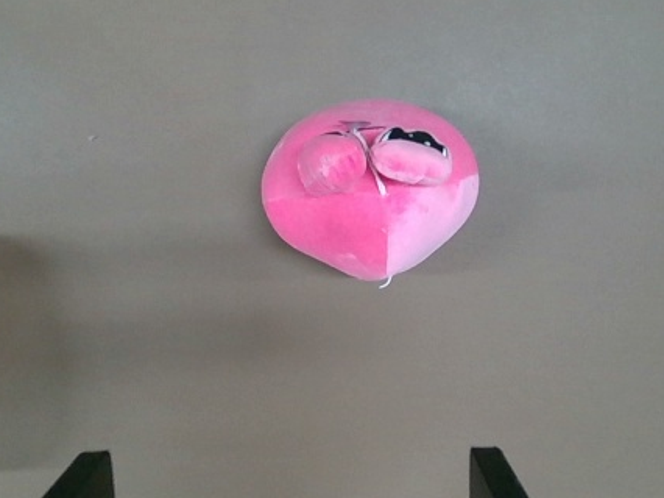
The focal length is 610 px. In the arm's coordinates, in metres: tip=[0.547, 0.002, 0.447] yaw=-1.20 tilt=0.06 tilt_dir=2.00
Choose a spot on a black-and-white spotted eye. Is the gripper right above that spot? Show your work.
Black-and-white spotted eye: pixel (396, 133)
Where the gripper would land: (340, 261)
Gap right in the picture ≈ 0.044 m
Gap up in the picture ≈ 0.101 m
Picture right, in the arm's axes = (cos(yaw), sin(yaw)) = (cos(-1.20), sin(-1.20)) = (0.362, -0.932)
Picture up, in the arm's axes = (-sin(yaw), cos(yaw)) = (0.932, 0.362)
Move = gap right * picture right + gap up * picture up = 0.044 * (0.362, -0.932) + 0.101 * (0.932, 0.362) = (0.110, -0.004) m
New position = tip + move = (0.547, 0.002) + (0.110, -0.004) = (0.657, -0.002) m
Distance to move = sqrt(0.110^2 + (-0.004)^2) = 0.110 m
Lined up (within 0.02 m)? 0.110 >= 0.02, so no
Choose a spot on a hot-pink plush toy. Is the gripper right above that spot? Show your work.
Hot-pink plush toy: pixel (368, 180)
Where the gripper would land: (340, 261)
Gap right in the picture ≈ 0.023 m
Gap up in the picture ≈ 0.068 m
Picture right, in the arm's axes = (cos(yaw), sin(yaw)) = (cos(-1.20), sin(-1.20)) = (0.362, -0.932)
Picture up, in the arm's axes = (-sin(yaw), cos(yaw)) = (0.932, 0.362)
Move = gap right * picture right + gap up * picture up = 0.023 * (0.362, -0.932) + 0.068 * (0.932, 0.362) = (0.072, 0.003) m
New position = tip + move = (0.547, 0.002) + (0.072, 0.003) = (0.619, 0.005) m
Distance to move = sqrt(0.072^2 + 0.003^2) = 0.072 m
Lined up (within 0.02 m)? 0.072 >= 0.02, so no
